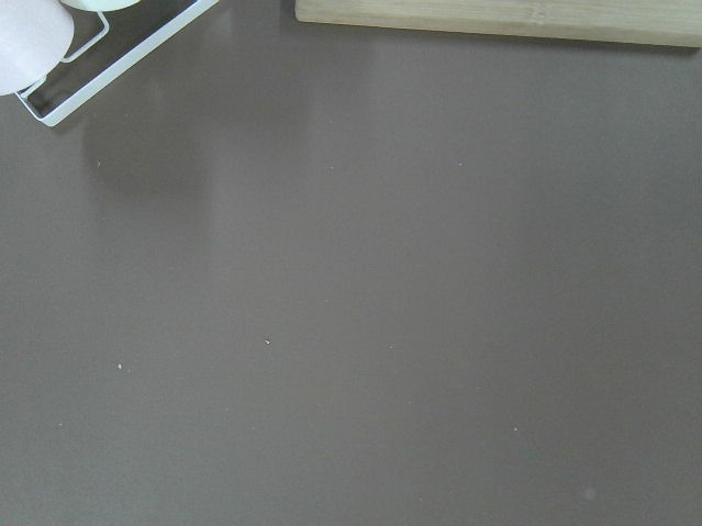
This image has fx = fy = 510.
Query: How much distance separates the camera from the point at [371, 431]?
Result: 379 millimetres
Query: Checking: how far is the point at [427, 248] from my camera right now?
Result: 391 millimetres
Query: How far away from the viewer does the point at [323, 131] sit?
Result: 397 millimetres
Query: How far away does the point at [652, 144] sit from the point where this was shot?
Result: 403 millimetres
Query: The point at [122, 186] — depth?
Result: 389 millimetres
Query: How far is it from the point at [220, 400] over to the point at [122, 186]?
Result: 178 millimetres
